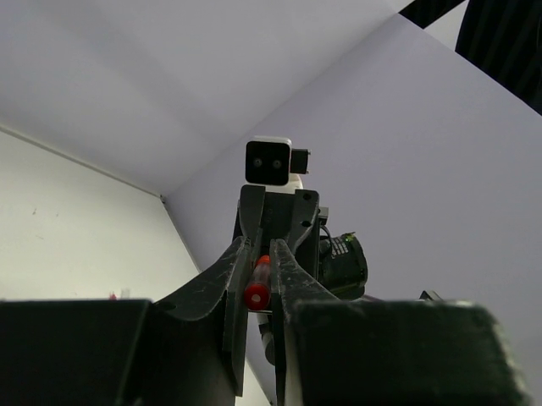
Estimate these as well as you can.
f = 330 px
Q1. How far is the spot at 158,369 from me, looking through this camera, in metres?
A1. 0.039 metres

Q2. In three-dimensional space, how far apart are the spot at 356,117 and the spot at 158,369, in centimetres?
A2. 97.7 centimetres

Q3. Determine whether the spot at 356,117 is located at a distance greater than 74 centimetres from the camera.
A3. yes

